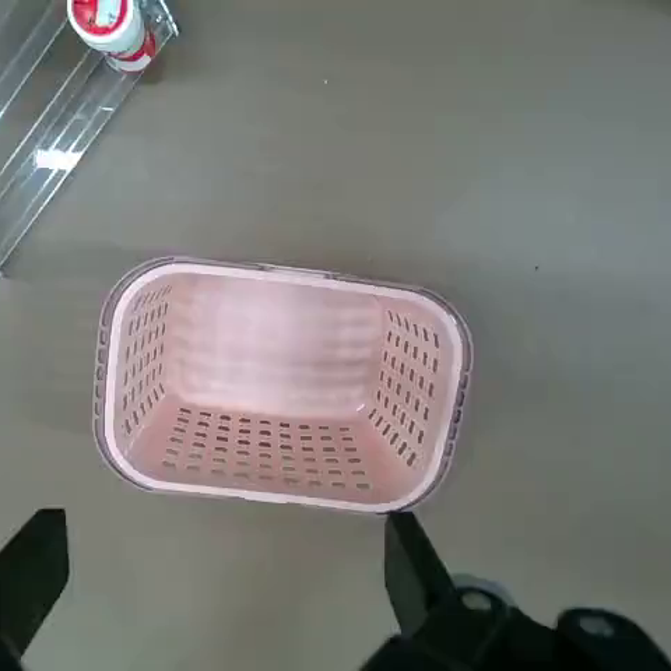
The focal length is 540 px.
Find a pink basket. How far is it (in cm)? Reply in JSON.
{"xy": [257, 383], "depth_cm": 61.3}
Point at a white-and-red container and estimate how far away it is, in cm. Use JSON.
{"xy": [111, 27], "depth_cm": 42.8}
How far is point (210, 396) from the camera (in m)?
0.61
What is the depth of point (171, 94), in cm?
55.3
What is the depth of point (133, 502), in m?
0.65
